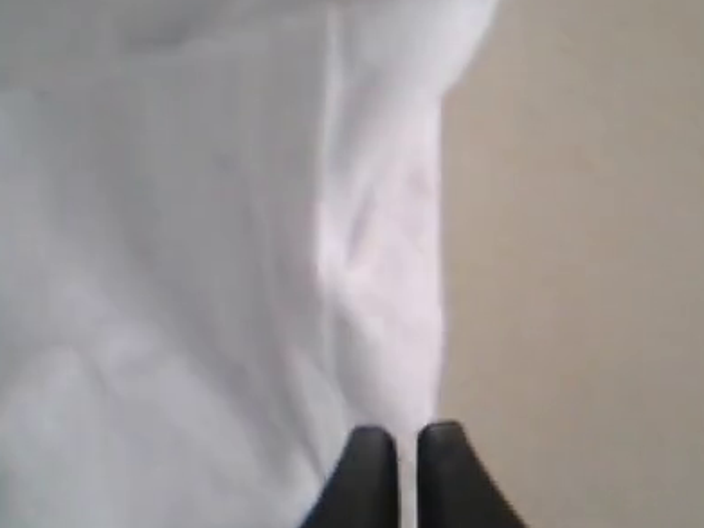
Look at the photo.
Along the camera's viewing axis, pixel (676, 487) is 17.0 cm out.
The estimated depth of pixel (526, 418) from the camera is 17.1 cm.
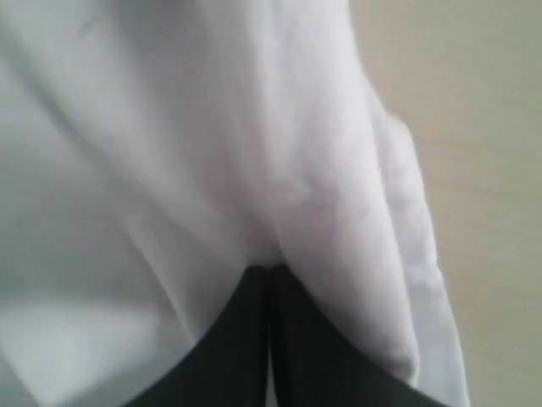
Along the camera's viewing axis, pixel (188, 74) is 10.4 cm out.
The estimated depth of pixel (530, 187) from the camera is 10.2 cm.
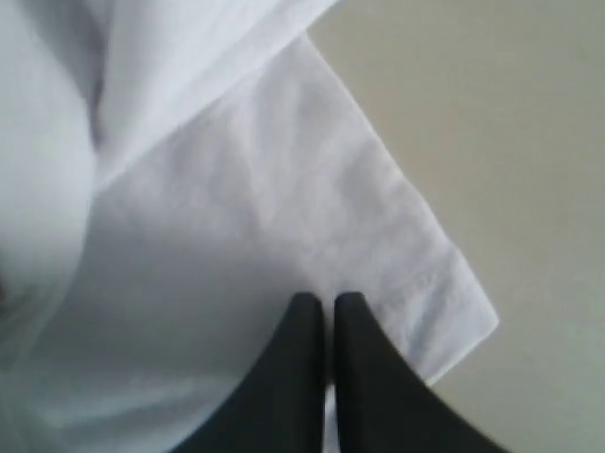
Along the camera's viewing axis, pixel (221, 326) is 11.8 cm out.
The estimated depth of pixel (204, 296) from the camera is 11.6 cm.
